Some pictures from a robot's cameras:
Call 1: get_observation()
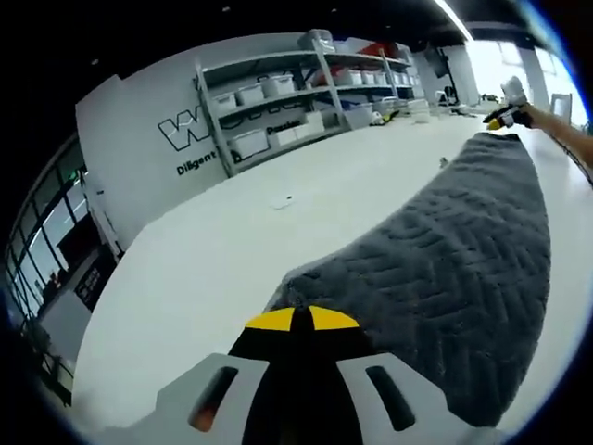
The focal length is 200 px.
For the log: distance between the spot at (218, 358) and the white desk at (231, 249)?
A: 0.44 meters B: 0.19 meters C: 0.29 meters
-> B
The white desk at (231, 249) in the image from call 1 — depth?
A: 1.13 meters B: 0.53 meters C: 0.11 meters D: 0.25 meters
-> D
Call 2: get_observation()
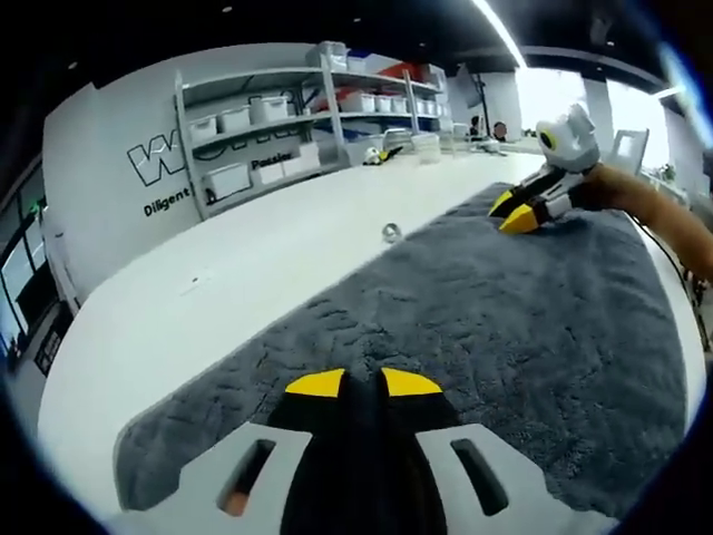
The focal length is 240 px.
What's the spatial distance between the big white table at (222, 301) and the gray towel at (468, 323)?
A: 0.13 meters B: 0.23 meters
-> B
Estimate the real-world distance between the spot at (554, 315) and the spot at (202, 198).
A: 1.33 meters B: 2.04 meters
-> B
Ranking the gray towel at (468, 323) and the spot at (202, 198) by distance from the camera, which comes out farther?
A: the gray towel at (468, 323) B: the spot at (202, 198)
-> B
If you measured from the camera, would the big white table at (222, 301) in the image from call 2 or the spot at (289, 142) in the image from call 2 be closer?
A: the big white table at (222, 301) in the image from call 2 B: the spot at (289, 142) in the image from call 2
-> A
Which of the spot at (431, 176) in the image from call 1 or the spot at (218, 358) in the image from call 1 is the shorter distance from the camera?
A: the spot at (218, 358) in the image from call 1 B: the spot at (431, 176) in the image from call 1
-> A
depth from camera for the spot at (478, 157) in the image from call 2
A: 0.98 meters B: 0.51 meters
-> A
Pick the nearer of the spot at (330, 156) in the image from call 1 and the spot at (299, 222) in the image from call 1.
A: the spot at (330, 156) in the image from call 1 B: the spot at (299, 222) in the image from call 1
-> B
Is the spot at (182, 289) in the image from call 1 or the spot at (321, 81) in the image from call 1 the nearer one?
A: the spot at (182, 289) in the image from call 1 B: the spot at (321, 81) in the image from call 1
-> A
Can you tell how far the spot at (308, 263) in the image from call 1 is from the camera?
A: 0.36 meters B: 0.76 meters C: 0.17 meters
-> C
